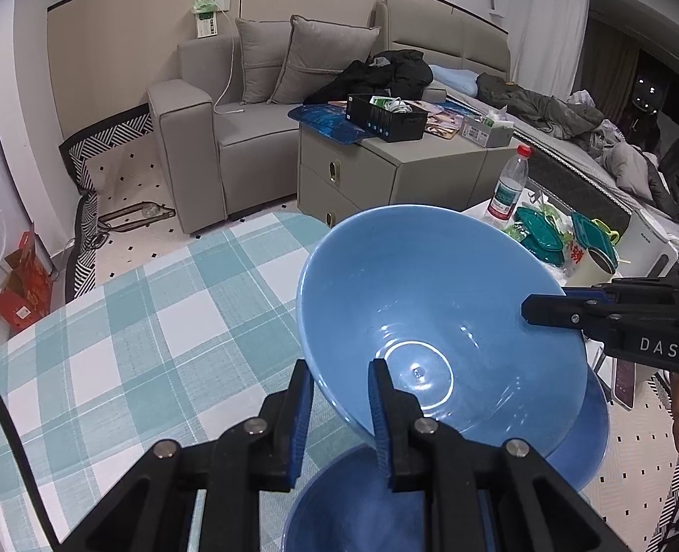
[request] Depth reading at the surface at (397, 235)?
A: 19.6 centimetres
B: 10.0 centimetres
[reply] A
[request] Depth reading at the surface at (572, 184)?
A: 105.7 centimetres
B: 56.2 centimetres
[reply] A
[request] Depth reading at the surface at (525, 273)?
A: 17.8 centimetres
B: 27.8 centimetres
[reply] A
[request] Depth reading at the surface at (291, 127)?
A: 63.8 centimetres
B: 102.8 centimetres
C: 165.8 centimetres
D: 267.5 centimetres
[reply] B
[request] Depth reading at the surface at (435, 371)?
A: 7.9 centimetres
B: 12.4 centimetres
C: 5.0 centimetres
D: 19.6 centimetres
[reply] D
